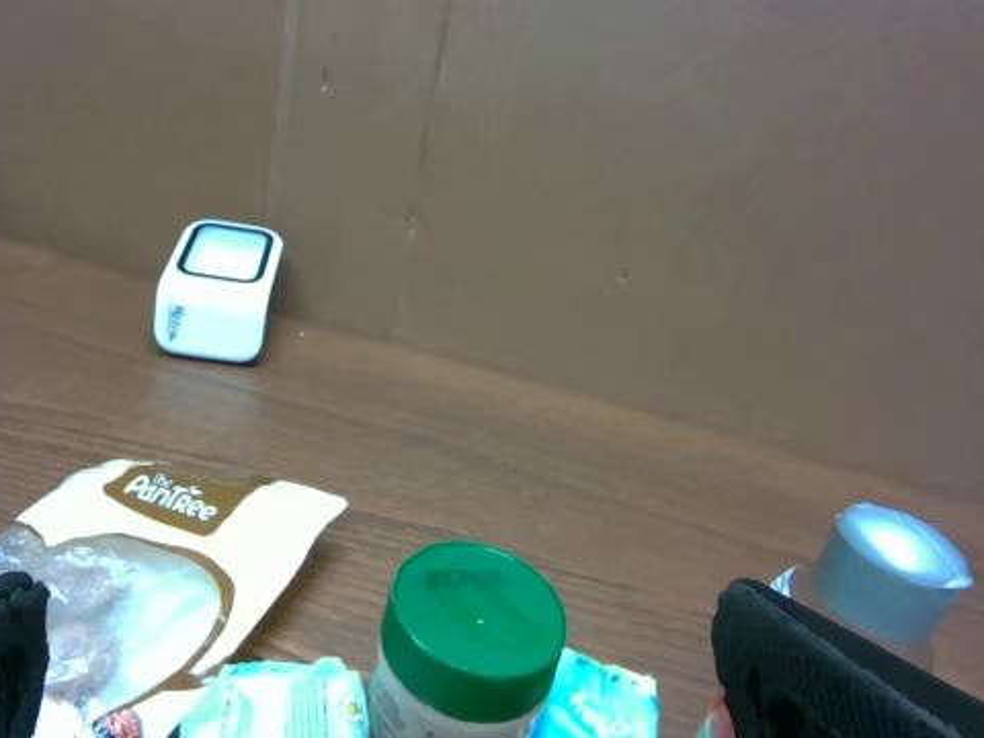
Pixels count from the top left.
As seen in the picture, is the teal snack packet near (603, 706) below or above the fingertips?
Below
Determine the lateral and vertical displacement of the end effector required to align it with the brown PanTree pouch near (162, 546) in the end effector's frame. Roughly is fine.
Left by 0.11 metres, down by 0.13 metres
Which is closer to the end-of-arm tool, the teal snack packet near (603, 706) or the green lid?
The green lid
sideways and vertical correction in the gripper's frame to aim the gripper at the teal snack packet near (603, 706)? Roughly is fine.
Right by 0.09 metres, down by 0.17 metres
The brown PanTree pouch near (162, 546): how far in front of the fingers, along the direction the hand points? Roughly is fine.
Approx. 0.17 metres
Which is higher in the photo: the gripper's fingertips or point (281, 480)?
Point (281, 480)
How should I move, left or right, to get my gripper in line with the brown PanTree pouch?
Left
